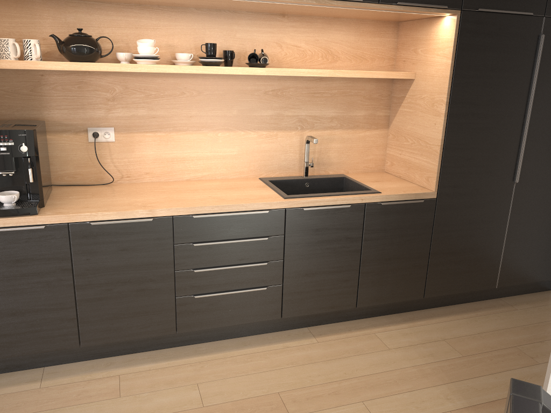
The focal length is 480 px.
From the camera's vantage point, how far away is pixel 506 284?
3378mm

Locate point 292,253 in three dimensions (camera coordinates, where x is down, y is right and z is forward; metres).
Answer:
(0.27, 0.10, 2.76)

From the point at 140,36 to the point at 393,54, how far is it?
1.66 metres

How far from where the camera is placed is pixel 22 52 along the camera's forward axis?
256cm

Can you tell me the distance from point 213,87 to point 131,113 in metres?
0.51

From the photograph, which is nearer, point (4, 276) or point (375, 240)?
point (4, 276)

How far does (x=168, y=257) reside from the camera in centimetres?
252

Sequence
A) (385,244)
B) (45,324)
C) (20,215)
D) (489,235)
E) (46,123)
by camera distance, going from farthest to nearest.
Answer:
(489,235) > (385,244) > (46,123) > (45,324) > (20,215)

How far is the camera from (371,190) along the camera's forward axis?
9.54ft

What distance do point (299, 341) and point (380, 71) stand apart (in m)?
1.73

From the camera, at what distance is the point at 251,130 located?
10.1ft

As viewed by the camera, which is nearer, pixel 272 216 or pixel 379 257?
pixel 272 216

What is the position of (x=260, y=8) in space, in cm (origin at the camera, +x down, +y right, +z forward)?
(-111, -8, 268)

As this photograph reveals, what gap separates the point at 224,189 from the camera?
9.36 feet

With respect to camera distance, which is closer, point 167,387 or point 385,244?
point 167,387

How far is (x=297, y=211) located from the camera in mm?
2690

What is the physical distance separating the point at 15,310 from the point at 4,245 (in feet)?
1.12

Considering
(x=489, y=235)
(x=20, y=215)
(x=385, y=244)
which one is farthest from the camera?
(x=489, y=235)

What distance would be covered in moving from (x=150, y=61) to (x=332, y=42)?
1204 mm

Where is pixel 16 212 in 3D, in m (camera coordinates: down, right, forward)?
(0.03, -1.21, 2.24)

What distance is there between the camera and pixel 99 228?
237 cm

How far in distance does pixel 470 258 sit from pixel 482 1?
159cm

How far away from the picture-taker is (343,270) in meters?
2.90
